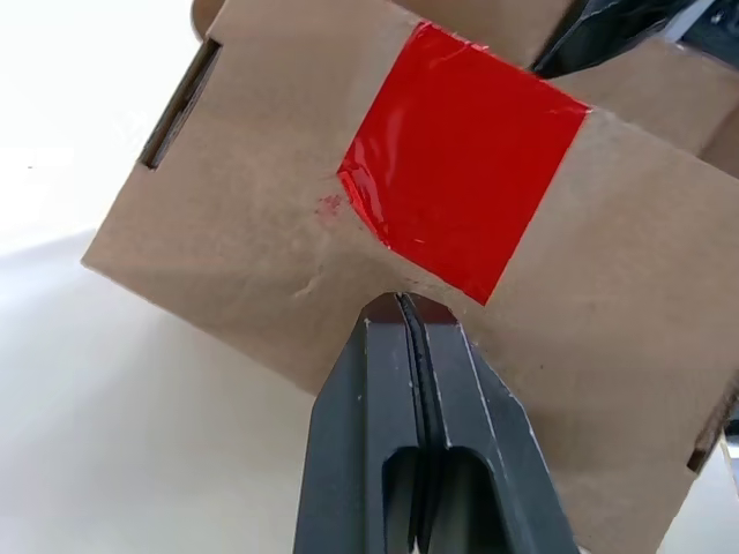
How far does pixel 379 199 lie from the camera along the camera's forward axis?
0.101m

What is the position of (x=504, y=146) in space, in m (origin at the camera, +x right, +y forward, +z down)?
(0.029, 0.099, -0.029)

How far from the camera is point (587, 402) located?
0.096 meters

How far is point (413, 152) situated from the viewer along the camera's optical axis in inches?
3.97

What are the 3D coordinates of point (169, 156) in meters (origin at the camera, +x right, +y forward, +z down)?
(-0.046, 0.104, -0.029)

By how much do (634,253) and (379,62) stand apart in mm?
71

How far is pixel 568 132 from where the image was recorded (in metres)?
0.098

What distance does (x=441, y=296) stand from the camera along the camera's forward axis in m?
0.100

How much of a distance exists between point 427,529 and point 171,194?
86 millimetres

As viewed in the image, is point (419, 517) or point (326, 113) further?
point (326, 113)

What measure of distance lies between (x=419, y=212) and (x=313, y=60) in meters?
0.043

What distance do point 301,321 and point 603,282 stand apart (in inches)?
2.63

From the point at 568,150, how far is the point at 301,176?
2.31 inches

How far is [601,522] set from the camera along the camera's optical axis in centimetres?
9.6

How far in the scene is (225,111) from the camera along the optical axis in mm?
104

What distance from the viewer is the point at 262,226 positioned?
10.1 cm

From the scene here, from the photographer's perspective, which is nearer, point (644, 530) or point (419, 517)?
point (419, 517)

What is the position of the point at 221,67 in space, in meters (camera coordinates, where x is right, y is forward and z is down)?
(-0.035, 0.106, -0.050)

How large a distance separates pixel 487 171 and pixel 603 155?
0.025 meters

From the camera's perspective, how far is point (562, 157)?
0.099m
